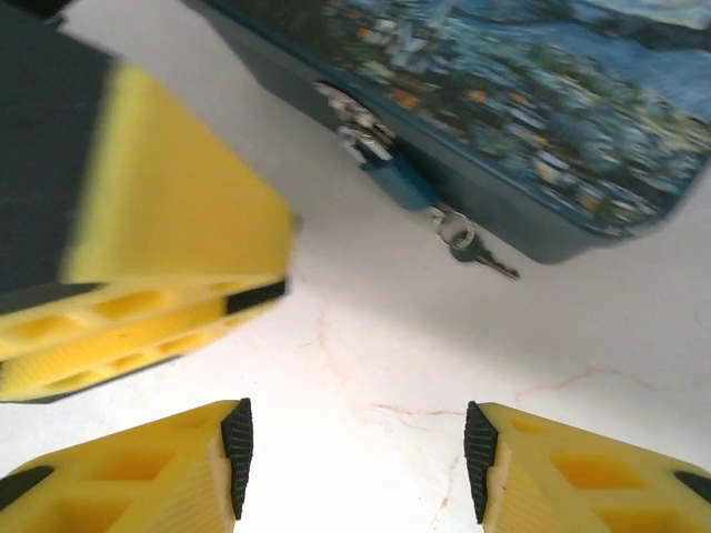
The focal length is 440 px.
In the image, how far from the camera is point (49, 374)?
0.252 feet

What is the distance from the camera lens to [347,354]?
0.605ft

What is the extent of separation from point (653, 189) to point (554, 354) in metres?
0.093

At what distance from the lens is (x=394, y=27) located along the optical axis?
0.355 ft

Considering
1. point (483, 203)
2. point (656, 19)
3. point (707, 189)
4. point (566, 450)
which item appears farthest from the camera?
point (707, 189)

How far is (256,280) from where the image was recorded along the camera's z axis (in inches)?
3.00

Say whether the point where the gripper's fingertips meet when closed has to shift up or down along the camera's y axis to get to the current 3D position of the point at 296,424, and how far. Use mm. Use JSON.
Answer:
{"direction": "down", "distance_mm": 34}

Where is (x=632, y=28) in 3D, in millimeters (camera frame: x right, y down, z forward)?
(61, -52, 94)

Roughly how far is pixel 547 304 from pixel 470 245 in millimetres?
37

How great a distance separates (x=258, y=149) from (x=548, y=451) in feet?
0.577

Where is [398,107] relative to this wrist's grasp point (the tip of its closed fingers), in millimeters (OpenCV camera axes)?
(10, -72, 12)

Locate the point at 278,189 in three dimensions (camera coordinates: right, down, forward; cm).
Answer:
(-3.4, -3.5, 20.0)

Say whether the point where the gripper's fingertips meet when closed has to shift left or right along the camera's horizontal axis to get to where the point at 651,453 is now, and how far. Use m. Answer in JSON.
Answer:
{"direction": "right", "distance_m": 0.046}

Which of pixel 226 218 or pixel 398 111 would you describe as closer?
pixel 226 218

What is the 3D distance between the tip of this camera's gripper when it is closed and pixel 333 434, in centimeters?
9.6

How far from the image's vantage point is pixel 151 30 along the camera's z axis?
225 mm

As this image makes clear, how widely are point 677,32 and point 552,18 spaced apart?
0.083 ft

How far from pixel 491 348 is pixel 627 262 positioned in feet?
0.198

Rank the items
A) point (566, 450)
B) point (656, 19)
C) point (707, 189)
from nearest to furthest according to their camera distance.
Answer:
point (566, 450) → point (656, 19) → point (707, 189)

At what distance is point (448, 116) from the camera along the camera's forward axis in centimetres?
10.2

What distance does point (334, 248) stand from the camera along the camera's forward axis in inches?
7.51

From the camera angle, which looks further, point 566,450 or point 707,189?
point 707,189

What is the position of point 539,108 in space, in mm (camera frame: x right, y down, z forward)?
(42, -35, 97)

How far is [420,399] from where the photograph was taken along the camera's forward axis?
0.176 m

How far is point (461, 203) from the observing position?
0.157 meters

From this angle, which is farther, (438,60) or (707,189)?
(707,189)

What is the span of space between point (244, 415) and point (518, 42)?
103 millimetres
